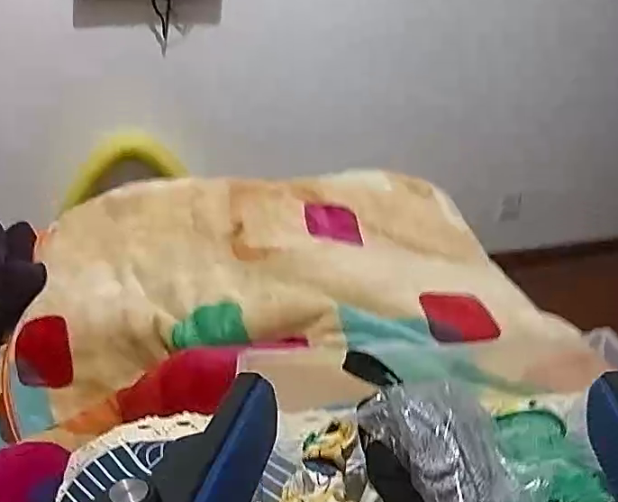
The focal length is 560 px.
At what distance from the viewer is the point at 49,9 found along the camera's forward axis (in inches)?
50.13

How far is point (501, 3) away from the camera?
1.565 meters

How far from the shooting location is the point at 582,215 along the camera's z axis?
2004 mm

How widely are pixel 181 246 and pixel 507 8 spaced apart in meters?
1.378

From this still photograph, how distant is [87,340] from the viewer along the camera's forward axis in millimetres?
623

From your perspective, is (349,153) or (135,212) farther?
(349,153)

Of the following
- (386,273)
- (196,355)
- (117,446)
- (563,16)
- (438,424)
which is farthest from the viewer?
(563,16)

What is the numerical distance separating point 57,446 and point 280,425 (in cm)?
26.3

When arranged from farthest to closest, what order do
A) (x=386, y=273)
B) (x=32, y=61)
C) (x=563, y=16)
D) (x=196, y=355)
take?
(x=563, y=16), (x=32, y=61), (x=386, y=273), (x=196, y=355)

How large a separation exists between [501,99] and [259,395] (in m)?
1.790

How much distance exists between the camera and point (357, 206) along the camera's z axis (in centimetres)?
87.7

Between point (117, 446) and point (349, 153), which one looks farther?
point (349, 153)

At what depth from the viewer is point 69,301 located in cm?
65.2

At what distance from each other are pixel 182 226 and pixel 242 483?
705mm

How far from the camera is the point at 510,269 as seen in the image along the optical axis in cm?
197.9

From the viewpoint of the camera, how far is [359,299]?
664 mm

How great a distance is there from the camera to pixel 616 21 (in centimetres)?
167.7

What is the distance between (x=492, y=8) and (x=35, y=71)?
4.515 feet

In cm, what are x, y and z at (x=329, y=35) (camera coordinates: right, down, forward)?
(3.9, -60.7, 149.4)

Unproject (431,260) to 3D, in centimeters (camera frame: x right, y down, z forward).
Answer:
(17.9, 1.3, 79.8)

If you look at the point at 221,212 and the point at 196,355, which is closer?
the point at 196,355

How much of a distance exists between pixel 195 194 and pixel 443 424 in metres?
0.669

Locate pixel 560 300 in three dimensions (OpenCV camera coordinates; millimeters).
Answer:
(863, 177, 1771)
